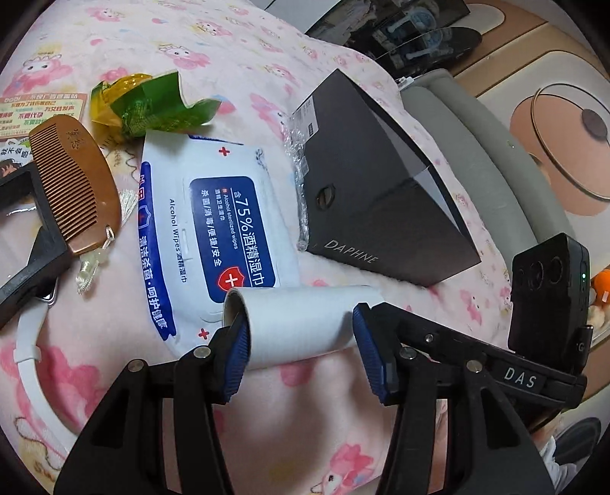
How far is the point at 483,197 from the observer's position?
73.7 cm

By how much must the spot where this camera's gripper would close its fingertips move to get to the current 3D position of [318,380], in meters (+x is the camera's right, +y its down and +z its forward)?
(0.011, 0.060, 0.018)

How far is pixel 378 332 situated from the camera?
0.292ft

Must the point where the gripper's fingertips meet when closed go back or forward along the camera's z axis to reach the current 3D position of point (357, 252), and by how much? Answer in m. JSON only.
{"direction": "forward", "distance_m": 0.091}

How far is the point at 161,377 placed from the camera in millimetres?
62

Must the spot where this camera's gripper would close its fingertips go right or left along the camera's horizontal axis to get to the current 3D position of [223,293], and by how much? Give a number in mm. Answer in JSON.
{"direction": "left", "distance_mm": 43}

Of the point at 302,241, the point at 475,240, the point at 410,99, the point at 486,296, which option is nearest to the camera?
the point at 302,241

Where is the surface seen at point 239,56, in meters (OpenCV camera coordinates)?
(-0.107, -0.324, 0.285)

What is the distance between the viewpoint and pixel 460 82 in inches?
39.97

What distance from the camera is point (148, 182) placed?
0.371 feet

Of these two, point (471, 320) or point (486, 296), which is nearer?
point (471, 320)

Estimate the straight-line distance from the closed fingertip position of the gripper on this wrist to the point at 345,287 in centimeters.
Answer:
2.9

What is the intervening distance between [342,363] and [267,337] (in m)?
0.099

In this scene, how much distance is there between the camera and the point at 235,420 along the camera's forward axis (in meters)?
0.102

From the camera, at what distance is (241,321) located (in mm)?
98

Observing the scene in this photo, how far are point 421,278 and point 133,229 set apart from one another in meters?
0.344

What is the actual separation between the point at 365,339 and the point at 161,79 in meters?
0.169

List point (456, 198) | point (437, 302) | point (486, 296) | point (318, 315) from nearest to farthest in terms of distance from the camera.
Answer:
point (318, 315), point (437, 302), point (486, 296), point (456, 198)

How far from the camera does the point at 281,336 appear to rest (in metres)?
0.100

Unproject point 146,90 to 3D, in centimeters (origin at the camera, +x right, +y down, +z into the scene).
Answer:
(-9.1, -9.2, 8.9)

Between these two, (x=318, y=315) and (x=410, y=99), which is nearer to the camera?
(x=318, y=315)

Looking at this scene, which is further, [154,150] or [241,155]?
[241,155]

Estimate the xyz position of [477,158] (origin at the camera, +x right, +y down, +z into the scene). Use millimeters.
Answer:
(798, -410, 798)

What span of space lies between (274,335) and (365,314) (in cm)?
4.3

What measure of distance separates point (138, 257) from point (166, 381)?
0.072 meters

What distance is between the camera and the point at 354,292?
0.138m

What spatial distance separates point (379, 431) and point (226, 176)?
0.803 ft
